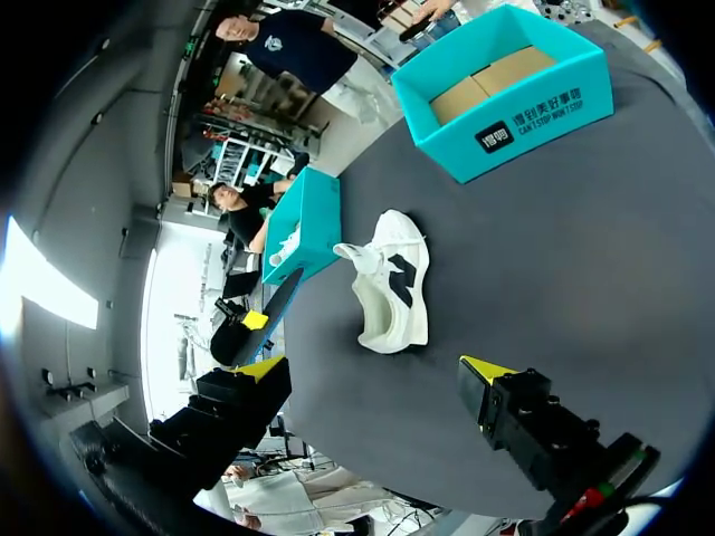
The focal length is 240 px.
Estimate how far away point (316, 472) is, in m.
1.450
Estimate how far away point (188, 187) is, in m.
3.316
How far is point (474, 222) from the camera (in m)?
0.380
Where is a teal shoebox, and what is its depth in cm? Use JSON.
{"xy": [477, 117], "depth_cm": 25.3}
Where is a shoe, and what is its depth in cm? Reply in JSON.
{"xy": [391, 265], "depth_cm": 41.8}
